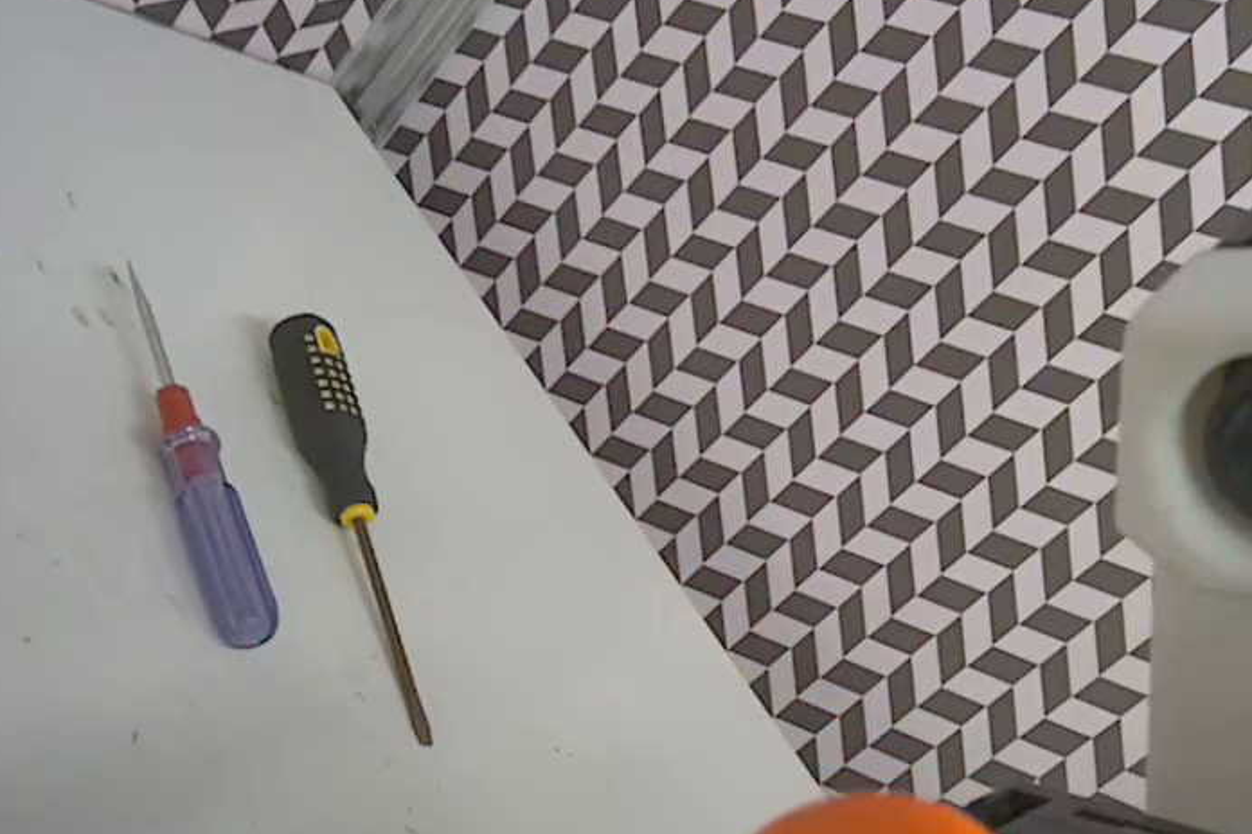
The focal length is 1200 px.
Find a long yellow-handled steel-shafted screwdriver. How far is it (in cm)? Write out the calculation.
Location: (312, 374)
Edges: (296, 317), (420, 743)
Size in pixels = √((420 - 296)² + (743 - 317)²) = 444 px
Actual size ≈ 18.5 cm
Distance = focal length × actual size / size in pixels = 1200 × 18.5 / 444 = 50.0 cm
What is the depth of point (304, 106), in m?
0.735
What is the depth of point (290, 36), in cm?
73.8
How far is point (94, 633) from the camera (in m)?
0.379
